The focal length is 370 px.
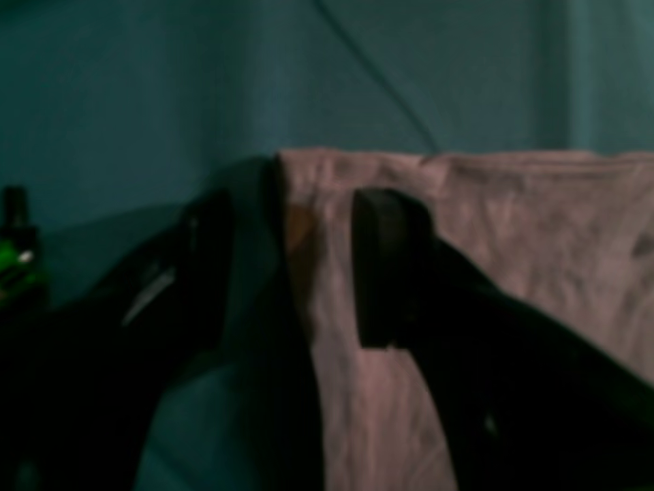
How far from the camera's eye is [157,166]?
0.342 feet

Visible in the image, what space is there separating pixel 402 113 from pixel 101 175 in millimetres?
99

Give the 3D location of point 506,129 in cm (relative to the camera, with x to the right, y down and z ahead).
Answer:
(6.9, -4.5, 14.9)

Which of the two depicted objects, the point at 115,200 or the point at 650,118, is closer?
the point at 115,200

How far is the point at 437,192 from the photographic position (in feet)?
0.447

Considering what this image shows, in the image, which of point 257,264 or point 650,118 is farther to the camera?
point 650,118

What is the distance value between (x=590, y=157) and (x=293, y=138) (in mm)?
129

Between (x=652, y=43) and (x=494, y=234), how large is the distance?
129 mm

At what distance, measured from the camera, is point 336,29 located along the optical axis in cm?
12.3

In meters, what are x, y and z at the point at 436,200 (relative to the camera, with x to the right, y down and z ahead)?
(0.039, -0.016, 0.136)

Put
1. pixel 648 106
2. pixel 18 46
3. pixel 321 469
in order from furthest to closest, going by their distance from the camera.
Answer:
pixel 648 106, pixel 321 469, pixel 18 46

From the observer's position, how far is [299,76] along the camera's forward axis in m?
0.119

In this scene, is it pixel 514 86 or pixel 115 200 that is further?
pixel 514 86

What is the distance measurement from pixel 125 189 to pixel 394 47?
101 millimetres

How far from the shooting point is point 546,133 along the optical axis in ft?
0.510

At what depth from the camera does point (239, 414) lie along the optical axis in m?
0.113

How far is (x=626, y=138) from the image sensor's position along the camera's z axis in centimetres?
17.1

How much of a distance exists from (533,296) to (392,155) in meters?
0.079

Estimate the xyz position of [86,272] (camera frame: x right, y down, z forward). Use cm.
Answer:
(-6.6, 0.7, 9.8)

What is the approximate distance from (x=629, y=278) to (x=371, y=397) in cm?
13.3

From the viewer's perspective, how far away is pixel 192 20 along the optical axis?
0.107 metres

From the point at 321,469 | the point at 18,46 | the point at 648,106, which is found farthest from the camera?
the point at 648,106

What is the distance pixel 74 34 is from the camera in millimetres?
96
